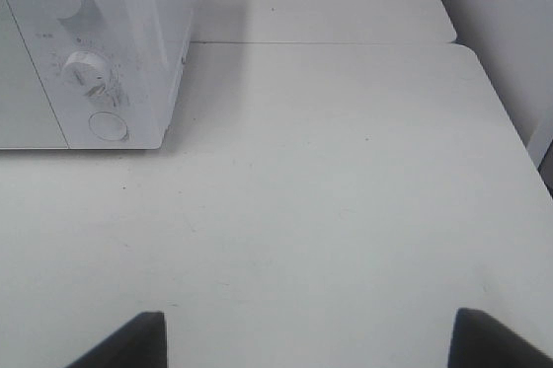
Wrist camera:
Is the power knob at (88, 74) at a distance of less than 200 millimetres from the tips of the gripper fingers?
no

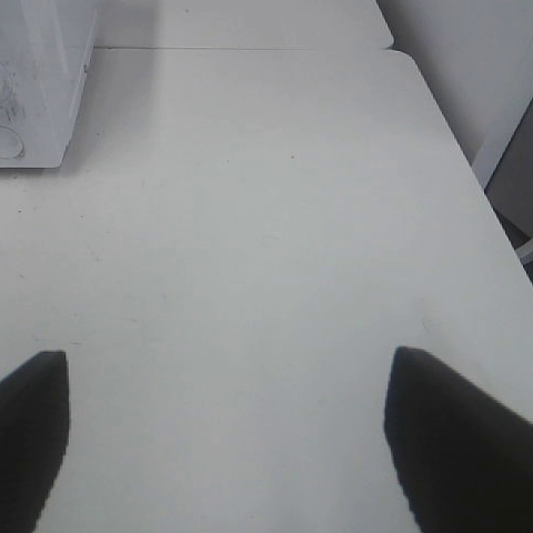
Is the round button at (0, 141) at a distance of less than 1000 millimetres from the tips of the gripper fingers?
yes

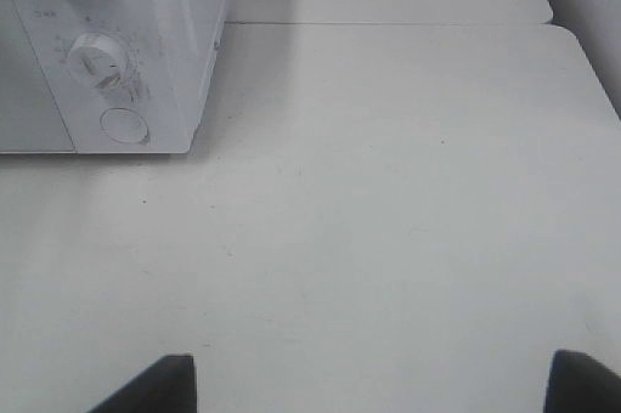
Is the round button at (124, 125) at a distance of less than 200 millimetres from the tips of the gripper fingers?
no

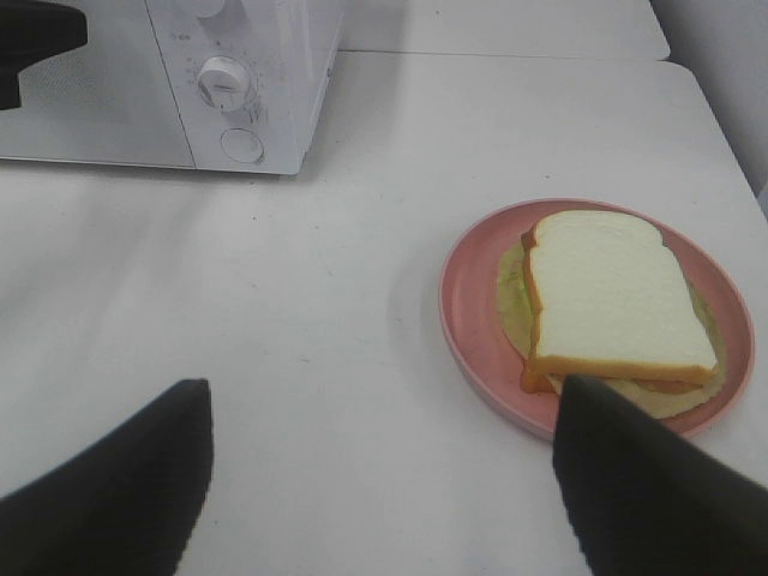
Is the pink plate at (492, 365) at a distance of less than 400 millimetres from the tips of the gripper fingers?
yes

